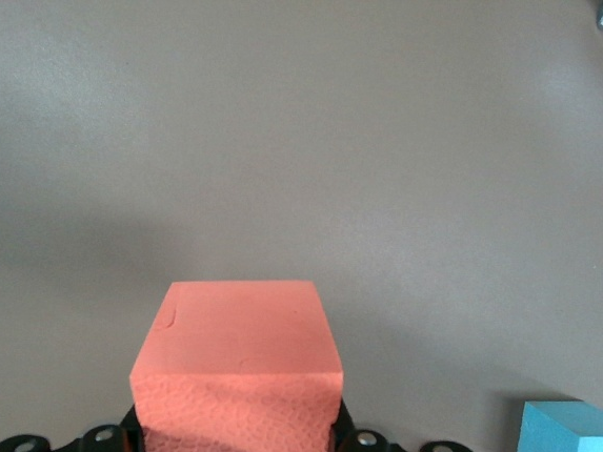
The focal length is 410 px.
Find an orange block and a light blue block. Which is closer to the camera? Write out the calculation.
Orange block: at (237, 375), depth ≈ 11.3 cm
Light blue block: at (562, 431), depth ≈ 32.7 cm
Depths: 11.3 < 32.7
Answer: orange block
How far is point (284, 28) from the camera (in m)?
0.30
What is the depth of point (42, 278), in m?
0.31
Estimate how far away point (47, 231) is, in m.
0.30
